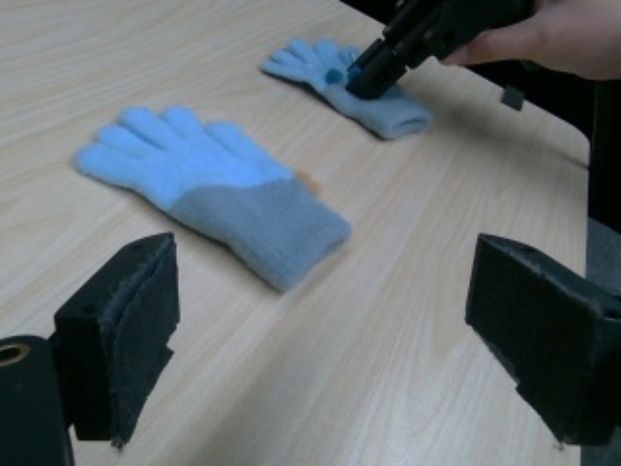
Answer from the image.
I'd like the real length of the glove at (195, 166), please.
0.132 m.
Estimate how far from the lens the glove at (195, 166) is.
0.212 m.
